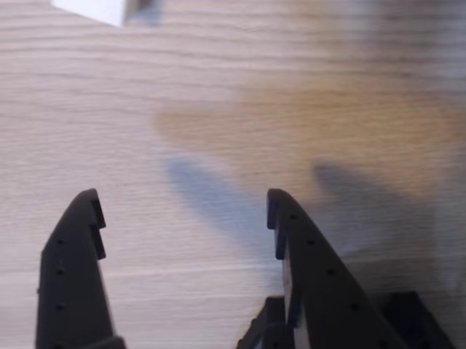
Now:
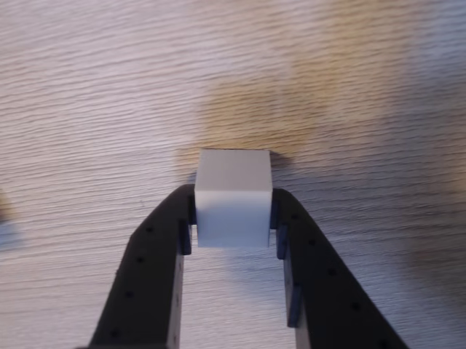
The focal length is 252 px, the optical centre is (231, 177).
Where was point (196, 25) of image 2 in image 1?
out of view
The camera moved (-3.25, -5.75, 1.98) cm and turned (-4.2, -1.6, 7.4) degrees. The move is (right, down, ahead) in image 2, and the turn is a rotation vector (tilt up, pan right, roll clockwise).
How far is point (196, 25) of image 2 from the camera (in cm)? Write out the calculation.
In image 1: out of view, so can't triangulate
Depth ≈ 10.7 cm
